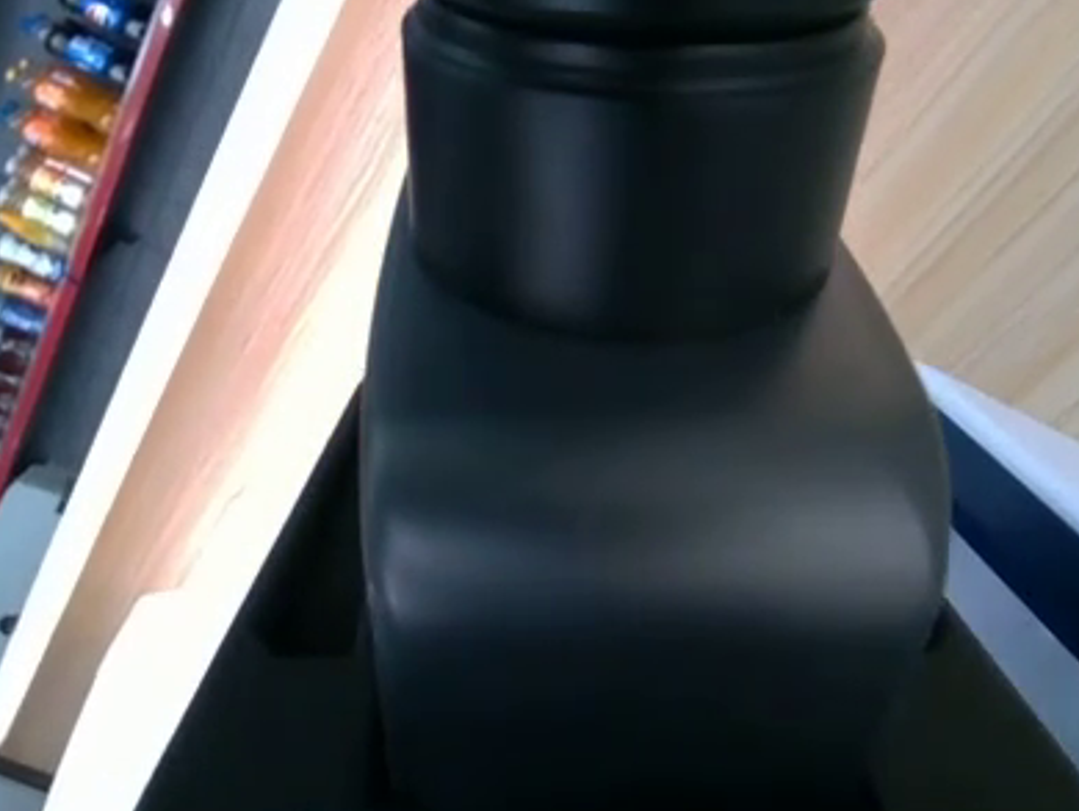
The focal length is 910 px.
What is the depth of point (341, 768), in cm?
7.1
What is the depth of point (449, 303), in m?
0.068
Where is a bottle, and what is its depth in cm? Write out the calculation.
Location: (67, 37)
Edges: (28, 17), (129, 74)
Size in the image = sqrt((129 - 28)^2 + (74 - 17)^2) = 116 px
Real size ≈ 22.1 cm
Depth = focal length * real size / size in the image = 910 * 22.1 / 116 = 173.4 cm
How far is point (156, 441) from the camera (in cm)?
43.8
